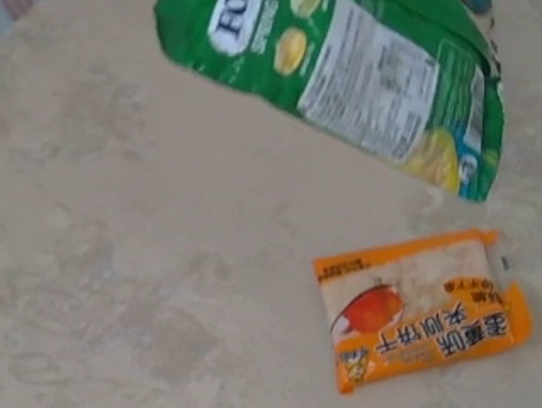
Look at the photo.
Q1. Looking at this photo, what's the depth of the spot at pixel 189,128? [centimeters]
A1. Its depth is about 50.0 centimetres.

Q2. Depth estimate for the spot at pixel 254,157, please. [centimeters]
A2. I'd estimate 46.4 centimetres.

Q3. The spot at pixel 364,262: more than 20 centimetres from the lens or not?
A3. yes

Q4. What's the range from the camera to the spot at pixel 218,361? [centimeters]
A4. Maybe 37.0 centimetres.

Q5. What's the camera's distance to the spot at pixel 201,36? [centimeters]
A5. Around 24.4 centimetres.

